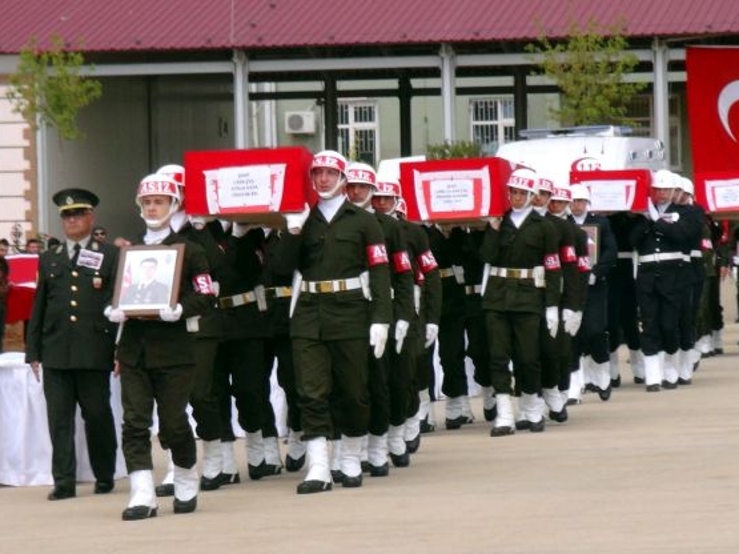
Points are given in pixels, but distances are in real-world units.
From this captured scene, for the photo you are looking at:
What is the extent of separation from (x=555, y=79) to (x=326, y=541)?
29475 millimetres

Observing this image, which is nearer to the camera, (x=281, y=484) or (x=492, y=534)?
(x=492, y=534)

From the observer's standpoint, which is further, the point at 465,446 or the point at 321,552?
the point at 465,446

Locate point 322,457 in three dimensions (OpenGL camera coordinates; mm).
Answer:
(-295, -1141, -13668)

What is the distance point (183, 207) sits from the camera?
13.8 metres

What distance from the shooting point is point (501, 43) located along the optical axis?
41821 mm

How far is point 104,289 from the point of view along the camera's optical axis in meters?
14.2

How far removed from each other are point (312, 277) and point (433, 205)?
134 inches

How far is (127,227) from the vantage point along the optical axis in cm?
4812

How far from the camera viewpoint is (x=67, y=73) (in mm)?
39899

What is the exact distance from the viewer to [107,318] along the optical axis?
13931 millimetres

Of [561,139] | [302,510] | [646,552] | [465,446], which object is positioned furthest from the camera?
[561,139]

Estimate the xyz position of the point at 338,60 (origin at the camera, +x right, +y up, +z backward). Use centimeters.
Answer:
(-60, 421, -4201)

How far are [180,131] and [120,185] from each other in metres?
3.74

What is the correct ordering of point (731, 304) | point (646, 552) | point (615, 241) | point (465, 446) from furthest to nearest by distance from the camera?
1. point (731, 304)
2. point (615, 241)
3. point (465, 446)
4. point (646, 552)

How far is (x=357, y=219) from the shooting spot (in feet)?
45.6

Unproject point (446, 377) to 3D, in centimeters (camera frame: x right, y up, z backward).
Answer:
(66, -86, -1857)

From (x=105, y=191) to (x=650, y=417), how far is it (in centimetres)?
2930

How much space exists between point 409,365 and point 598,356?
620 centimetres

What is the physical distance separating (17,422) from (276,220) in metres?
2.51

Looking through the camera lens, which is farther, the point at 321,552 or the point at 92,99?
the point at 92,99

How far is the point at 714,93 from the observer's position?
40440 mm

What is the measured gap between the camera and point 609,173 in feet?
71.5
